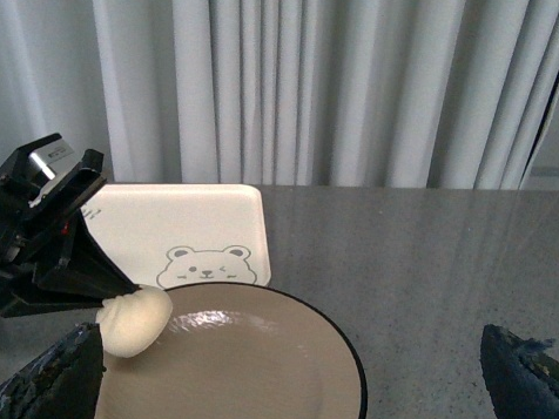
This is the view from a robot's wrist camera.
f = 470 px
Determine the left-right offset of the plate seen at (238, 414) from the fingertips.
left by 12 millimeters
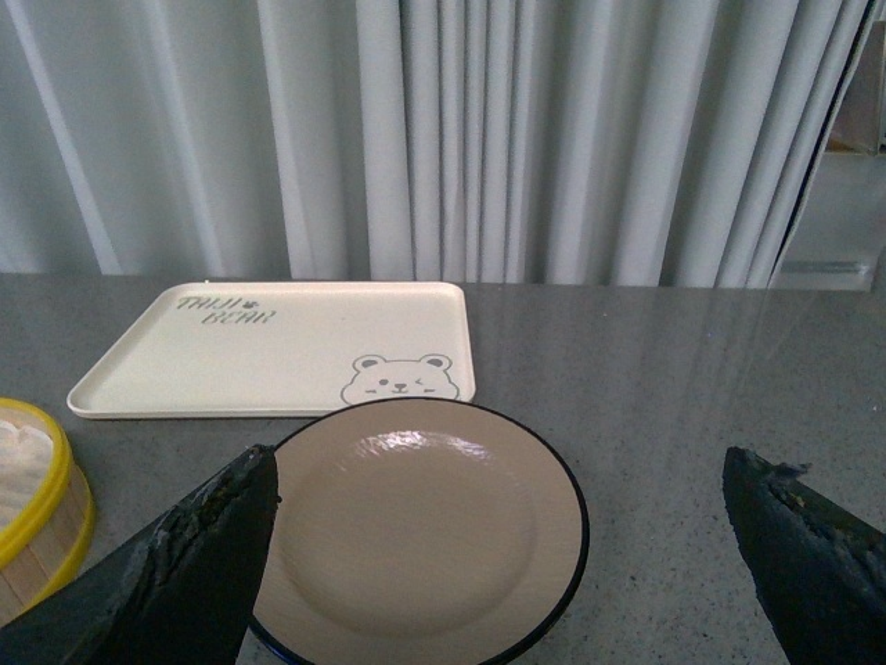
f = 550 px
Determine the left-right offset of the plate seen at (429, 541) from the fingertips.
left by 18 millimeters
